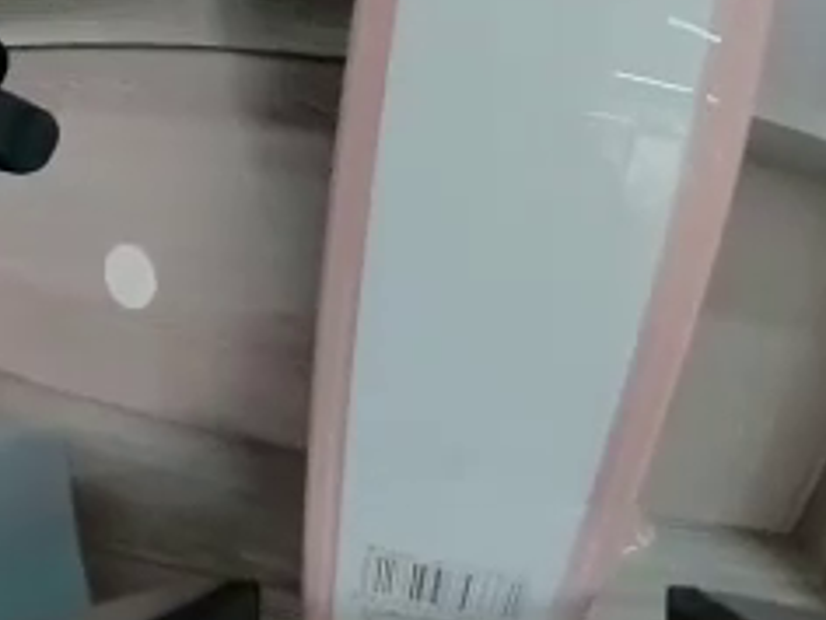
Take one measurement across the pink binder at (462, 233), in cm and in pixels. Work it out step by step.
Real span ≈ 5.7 cm
Opposite edges: (331, 209), (706, 279)
Span in pixels = √((706 - 331)² + (279 - 209)²) = 381 px
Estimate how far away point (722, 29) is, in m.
0.063
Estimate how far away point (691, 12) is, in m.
0.063
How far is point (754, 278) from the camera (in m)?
0.320
